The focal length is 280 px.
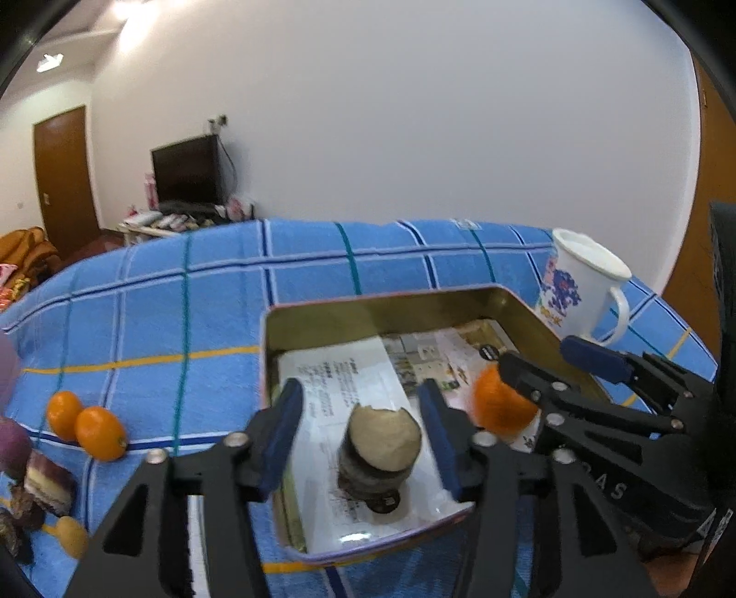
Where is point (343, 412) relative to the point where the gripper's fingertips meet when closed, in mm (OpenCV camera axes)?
(-10, 27, 41)

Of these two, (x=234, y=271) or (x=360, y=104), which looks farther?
(x=360, y=104)

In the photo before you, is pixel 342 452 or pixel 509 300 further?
pixel 509 300

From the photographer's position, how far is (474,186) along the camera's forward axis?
3.311ft

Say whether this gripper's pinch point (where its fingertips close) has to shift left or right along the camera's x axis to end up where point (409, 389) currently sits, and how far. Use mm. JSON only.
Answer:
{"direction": "right", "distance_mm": 35}

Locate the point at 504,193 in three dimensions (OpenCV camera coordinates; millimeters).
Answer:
(594, -499, 967)

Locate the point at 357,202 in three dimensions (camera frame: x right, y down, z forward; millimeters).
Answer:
(-11, -531, 1258)

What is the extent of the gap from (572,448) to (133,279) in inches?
13.10

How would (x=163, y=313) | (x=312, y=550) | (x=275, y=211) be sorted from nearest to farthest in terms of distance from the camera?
1. (x=312, y=550)
2. (x=163, y=313)
3. (x=275, y=211)

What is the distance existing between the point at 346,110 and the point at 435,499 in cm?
135.8

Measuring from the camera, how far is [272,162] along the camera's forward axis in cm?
129.5

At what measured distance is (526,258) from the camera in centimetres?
30.8

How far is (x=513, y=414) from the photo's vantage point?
140 millimetres

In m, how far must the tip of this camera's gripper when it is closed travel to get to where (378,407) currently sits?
0.053

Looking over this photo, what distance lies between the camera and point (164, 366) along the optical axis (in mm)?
185

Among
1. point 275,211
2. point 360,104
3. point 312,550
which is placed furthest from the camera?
point 275,211

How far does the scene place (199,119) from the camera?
4.192 feet

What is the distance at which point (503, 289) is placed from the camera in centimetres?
22.3

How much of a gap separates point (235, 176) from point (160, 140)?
0.990 m

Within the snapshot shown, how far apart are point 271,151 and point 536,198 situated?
130.2cm

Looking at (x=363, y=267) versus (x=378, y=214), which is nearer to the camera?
(x=363, y=267)

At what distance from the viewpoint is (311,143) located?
1168 mm

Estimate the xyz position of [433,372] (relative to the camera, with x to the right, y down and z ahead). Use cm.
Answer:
(5.4, 4.3, 20.2)

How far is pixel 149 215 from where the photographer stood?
1.580 metres

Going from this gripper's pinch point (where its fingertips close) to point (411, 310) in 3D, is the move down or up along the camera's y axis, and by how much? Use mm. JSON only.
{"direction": "up", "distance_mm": 38}

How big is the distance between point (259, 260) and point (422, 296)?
5.79 inches

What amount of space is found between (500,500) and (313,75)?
150.7 cm
